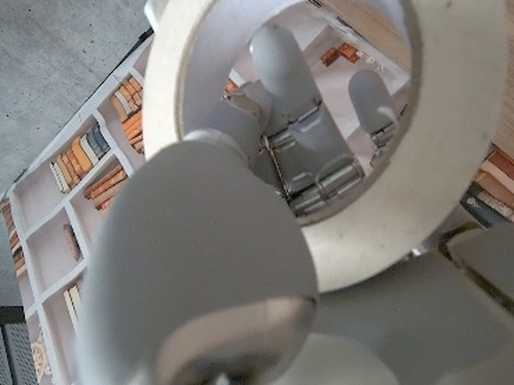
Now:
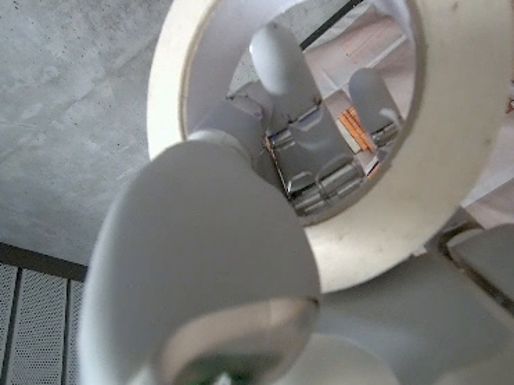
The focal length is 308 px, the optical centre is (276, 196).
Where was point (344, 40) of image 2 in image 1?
hidden
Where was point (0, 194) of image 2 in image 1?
out of view
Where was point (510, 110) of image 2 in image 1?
[356, 59]
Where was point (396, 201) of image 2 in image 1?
moved
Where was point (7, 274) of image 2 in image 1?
out of view
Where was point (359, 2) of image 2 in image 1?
out of view
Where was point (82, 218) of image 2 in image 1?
out of view
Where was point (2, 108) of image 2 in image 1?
out of view
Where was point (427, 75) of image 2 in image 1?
moved
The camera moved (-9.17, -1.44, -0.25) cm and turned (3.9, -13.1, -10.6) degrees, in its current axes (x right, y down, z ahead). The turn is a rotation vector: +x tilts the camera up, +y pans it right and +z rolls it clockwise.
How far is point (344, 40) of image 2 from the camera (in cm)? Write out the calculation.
Same point in image 1: hidden, so can't triangulate
Estimated depth ≈ 78.6 cm
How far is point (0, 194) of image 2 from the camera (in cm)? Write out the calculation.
Same point in image 1: out of view, so can't triangulate
Estimated depth ≈ 102.9 cm
